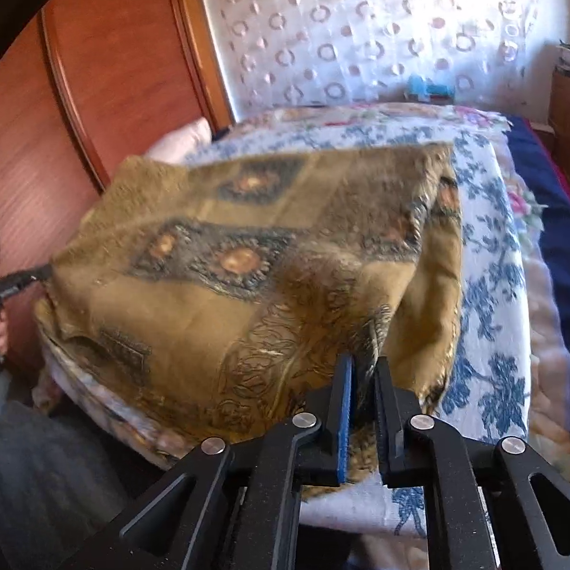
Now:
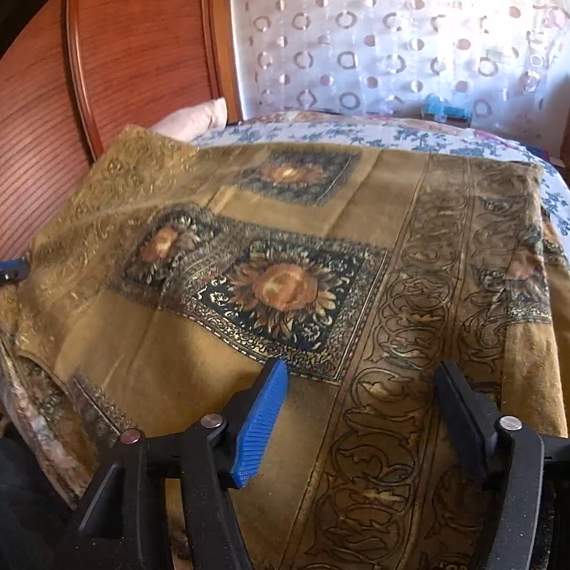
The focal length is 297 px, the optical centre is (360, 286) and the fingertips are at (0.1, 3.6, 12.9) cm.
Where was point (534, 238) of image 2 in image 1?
[412, 206]
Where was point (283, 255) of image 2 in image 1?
[241, 243]
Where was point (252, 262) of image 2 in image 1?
[221, 249]
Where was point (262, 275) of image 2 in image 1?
[226, 255]
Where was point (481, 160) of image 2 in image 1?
[401, 148]
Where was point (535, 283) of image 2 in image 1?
[404, 240]
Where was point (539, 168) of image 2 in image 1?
[446, 147]
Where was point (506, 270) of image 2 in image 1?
[383, 234]
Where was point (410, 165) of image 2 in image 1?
[341, 162]
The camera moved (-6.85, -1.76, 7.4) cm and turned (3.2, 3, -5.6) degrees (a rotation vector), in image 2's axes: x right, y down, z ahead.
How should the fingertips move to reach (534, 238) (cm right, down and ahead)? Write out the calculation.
Match in image 1: (412, 206)
Lens distortion: too large to triangulate
Estimated depth ~ 15.4 cm
Right of the camera ~ 10.5 cm
Down from the camera ~ -2.9 cm
Offset = (right, down, depth) - fingertips = (10.5, -2.9, 15.4) - (0.1, 3.6, 12.9) = (10.4, -6.5, 2.5) cm
Would the fingertips close on that exact spot? no
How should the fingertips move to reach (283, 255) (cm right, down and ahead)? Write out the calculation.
Match in image 1: (241, 243)
Lens distortion: too large to triangulate
Estimated depth ~ 16.6 cm
Right of the camera = (x - centre x) * depth / focal length = (283 - 360) * 16.6 / 297 = -4.3 cm
Down from the camera = (y - centre y) * depth / focal length = (255 - 286) * 16.6 / 297 = -1.7 cm
Offset = (right, down, depth) - fingertips = (-4.3, -1.7, 16.6) - (0.1, 3.6, 12.9) = (-4.4, -5.3, 3.7) cm
Would the fingertips close on that exact spot? no
